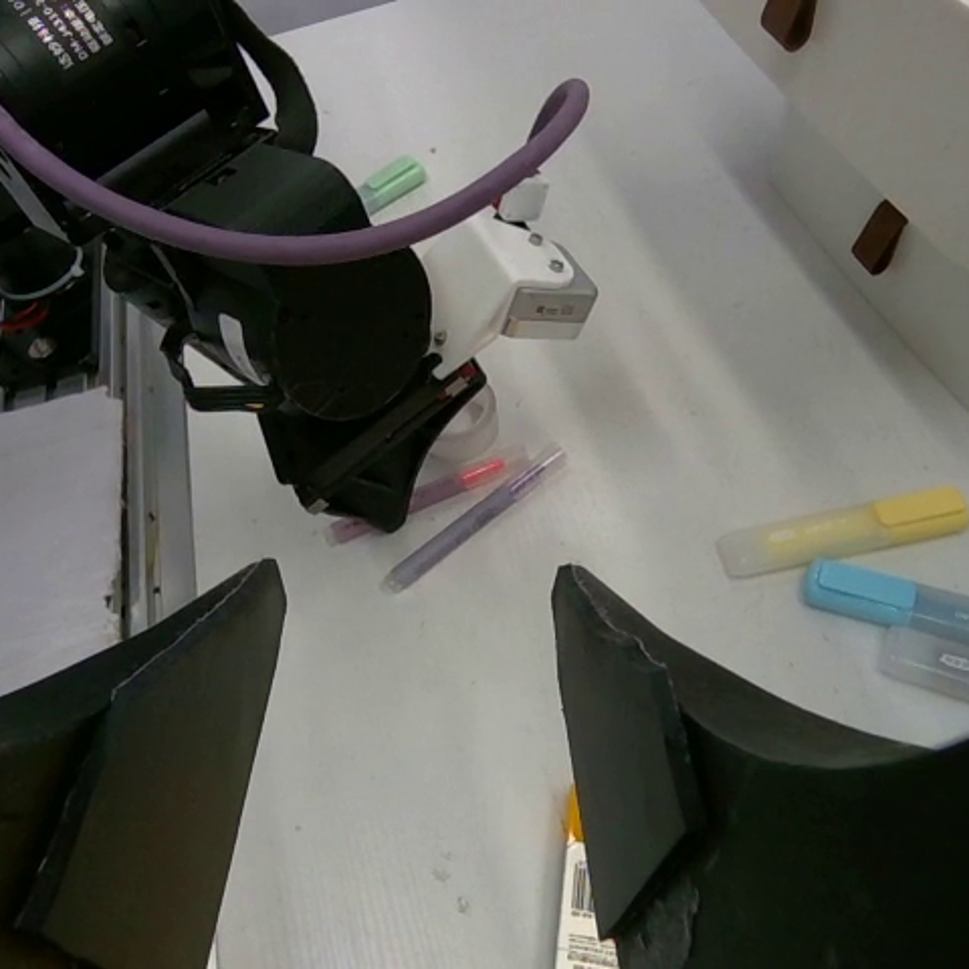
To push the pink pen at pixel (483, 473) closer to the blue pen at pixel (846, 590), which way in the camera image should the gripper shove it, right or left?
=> right
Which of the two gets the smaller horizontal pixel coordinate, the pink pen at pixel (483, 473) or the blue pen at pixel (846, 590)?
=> the pink pen
